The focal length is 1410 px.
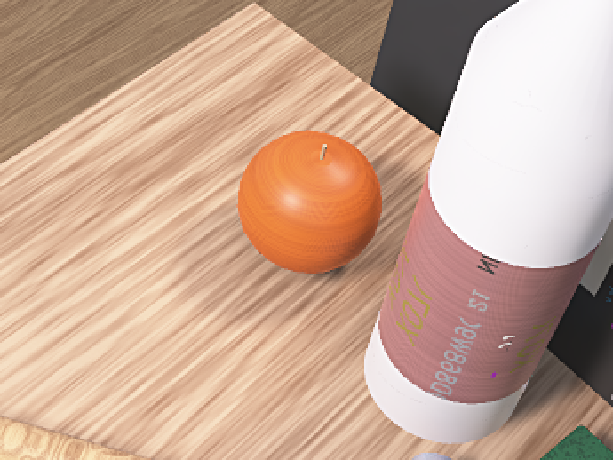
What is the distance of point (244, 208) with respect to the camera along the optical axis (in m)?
0.773

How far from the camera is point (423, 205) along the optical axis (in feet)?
2.162

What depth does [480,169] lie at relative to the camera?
60.1 centimetres

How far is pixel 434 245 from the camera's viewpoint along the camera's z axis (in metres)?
0.653

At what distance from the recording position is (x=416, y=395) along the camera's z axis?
0.725 metres

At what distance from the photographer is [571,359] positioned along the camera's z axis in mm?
786

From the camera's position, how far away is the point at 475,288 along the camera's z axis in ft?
2.128

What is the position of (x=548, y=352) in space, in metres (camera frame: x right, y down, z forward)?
(0.137, 0.070, 0.797)

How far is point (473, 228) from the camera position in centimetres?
62.4

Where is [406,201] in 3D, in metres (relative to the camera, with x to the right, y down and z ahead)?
(0.060, -0.017, 0.852)

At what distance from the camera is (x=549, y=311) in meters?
0.667

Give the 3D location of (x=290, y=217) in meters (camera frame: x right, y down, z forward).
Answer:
(-0.008, -0.006, 0.754)
